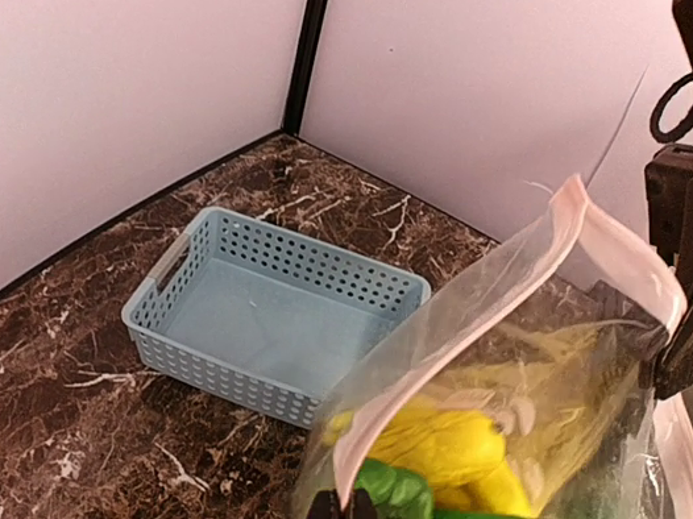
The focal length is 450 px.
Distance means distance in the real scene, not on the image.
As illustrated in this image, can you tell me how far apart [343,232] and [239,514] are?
0.453 m

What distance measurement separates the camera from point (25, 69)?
38.4 cm

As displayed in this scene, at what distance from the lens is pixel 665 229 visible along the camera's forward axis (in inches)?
6.62

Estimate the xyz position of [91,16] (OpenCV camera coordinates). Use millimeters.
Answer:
(-300, -292, 425)

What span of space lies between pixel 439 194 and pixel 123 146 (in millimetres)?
593

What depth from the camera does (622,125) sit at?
640 millimetres

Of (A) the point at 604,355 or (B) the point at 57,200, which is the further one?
(B) the point at 57,200

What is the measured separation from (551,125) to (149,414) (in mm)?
741

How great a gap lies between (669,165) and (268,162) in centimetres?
73.5

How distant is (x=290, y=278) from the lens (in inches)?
23.15

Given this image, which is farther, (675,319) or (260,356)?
(260,356)

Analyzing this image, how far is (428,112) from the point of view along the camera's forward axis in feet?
2.672

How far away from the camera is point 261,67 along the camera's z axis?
0.783m

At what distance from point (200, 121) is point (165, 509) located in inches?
23.31

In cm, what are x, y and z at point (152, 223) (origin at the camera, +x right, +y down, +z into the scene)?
(-28.6, -5.4, 62.4)

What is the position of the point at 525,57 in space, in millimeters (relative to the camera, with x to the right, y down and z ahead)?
(303, -342, 673)

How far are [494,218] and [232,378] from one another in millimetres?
625

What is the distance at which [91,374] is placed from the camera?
0.428m

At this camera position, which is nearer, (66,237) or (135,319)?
(135,319)

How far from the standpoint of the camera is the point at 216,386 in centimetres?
43.4

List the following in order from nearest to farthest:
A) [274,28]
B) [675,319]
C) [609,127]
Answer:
[675,319]
[609,127]
[274,28]

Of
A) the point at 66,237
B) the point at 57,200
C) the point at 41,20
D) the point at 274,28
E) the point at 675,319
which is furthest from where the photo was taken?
the point at 274,28

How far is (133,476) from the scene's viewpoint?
1.195 feet
